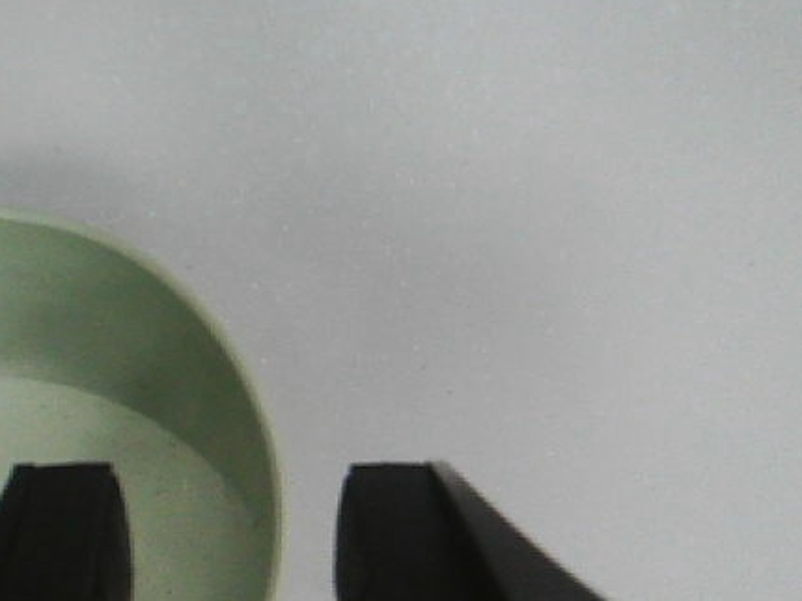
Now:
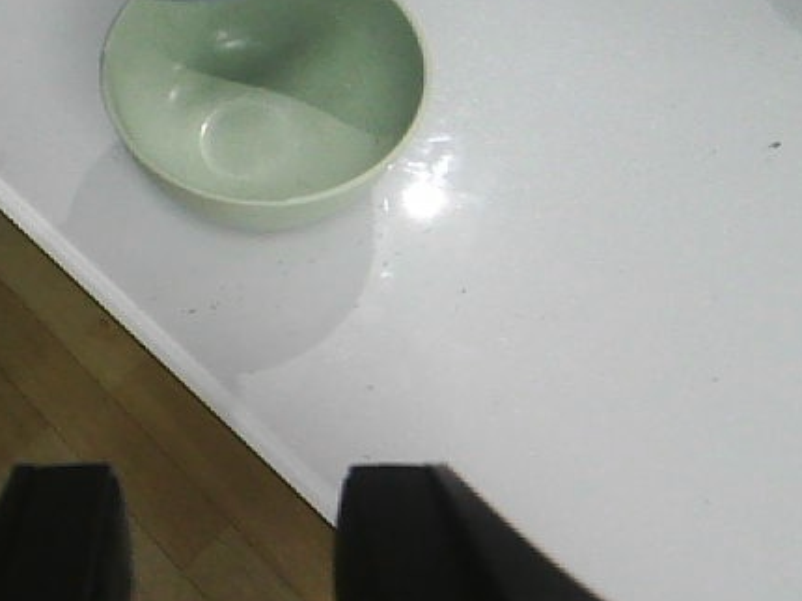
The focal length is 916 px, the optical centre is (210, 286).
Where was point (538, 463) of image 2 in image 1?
out of view
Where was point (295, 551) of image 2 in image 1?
hidden
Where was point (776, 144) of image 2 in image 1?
out of view
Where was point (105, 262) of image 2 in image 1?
out of view
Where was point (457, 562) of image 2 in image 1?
on the gripper
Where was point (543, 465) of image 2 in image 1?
out of view
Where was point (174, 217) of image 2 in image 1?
out of view
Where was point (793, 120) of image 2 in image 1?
out of view
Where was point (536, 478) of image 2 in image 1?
out of view
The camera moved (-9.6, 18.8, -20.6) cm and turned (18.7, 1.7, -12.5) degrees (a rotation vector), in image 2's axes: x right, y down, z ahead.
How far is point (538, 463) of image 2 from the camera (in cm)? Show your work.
Match in image 1: out of view, so can't triangulate
Depth ≈ 36.0 cm
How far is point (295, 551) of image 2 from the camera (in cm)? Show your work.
Match in image 1: hidden, so can't triangulate
Depth ≈ 104.8 cm
